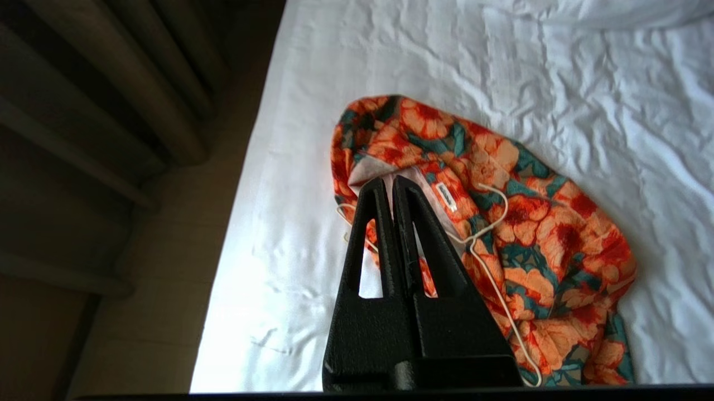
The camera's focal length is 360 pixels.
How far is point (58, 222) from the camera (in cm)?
107.6
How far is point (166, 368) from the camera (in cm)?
113.9
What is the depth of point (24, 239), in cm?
99.4
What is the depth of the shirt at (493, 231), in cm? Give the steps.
Physical size ≈ 59.9 cm
Endpoints: (350, 103), (631, 355)
Size in the image = sqrt((631 - 350)^2 + (355 - 103)^2) = 377 px
Distance = focal length * physical size / size in the image = 360 * 59.9 / 377 = 57.2 cm
